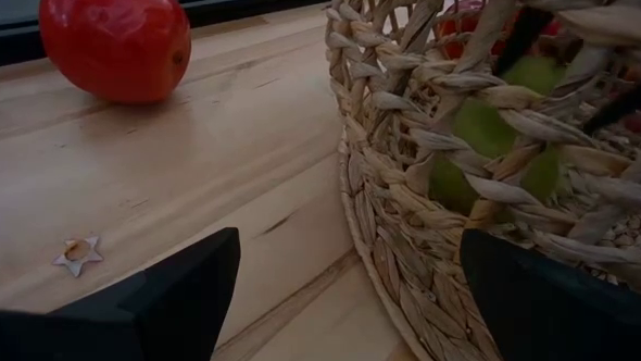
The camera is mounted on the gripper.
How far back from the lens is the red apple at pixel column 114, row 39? about 8.0 in
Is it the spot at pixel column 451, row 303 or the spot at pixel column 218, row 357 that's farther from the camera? the spot at pixel column 451, row 303
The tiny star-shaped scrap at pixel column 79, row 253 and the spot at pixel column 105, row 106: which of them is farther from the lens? the spot at pixel column 105, row 106
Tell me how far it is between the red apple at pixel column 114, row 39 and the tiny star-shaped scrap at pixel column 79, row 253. about 4.8 in
